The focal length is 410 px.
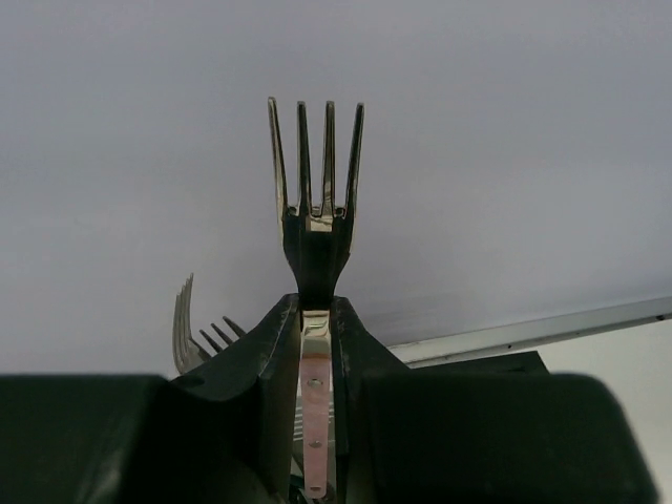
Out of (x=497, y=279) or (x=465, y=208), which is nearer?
(x=465, y=208)

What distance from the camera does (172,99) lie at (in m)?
0.174

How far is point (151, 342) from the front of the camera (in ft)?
1.026

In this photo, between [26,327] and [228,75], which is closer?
[228,75]

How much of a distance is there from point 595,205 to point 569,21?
174 mm

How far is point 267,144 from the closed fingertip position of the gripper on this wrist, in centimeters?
9.6

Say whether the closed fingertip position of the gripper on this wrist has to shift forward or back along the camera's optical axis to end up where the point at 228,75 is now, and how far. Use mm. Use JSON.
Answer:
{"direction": "forward", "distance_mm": 23}

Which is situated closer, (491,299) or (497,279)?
(497,279)

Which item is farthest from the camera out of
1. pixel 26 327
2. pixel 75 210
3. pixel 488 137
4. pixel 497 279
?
pixel 497 279

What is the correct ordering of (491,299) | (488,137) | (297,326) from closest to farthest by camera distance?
1. (297,326)
2. (488,137)
3. (491,299)

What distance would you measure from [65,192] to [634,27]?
29.3 centimetres

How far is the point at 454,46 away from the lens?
0.188m

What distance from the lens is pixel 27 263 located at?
222 millimetres

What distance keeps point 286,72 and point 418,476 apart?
0.180 metres

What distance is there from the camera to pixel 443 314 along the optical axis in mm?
397

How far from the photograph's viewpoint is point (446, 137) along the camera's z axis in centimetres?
23.0

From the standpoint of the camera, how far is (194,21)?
154 millimetres

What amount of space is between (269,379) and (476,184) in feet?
0.752

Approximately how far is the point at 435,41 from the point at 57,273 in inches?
9.29

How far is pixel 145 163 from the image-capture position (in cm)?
19.5

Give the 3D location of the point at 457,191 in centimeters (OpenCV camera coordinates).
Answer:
(8.2, -4.4, 26.7)

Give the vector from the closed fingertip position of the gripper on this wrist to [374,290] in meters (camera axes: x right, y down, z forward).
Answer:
(0.040, 0.009, 0.185)

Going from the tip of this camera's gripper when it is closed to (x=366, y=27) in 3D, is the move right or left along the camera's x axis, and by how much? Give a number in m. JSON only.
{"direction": "right", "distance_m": 0.020}

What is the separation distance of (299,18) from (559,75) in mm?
144

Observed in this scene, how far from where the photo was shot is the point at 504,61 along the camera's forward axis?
7.92 inches

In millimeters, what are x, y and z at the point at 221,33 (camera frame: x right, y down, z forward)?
(-43, -88, 159)

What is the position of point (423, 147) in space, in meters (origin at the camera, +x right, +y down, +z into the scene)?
(0.052, -0.062, 0.231)
